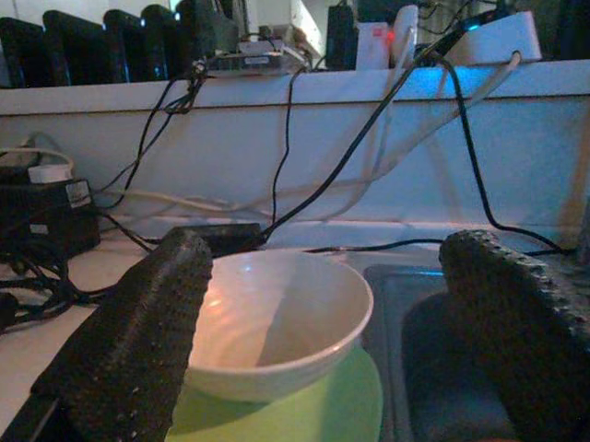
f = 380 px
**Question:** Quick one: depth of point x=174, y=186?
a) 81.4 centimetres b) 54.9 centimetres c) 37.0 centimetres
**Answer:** b)

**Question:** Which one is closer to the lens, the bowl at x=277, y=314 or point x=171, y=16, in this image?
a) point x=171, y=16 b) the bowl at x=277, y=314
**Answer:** b)

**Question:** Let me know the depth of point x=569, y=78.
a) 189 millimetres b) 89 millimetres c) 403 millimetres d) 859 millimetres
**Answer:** c)

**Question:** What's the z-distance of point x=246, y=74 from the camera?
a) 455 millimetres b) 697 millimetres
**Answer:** a)

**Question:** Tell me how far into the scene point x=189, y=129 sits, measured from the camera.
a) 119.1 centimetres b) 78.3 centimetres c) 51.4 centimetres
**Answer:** c)

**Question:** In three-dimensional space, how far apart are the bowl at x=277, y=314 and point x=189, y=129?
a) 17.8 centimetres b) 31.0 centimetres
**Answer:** b)

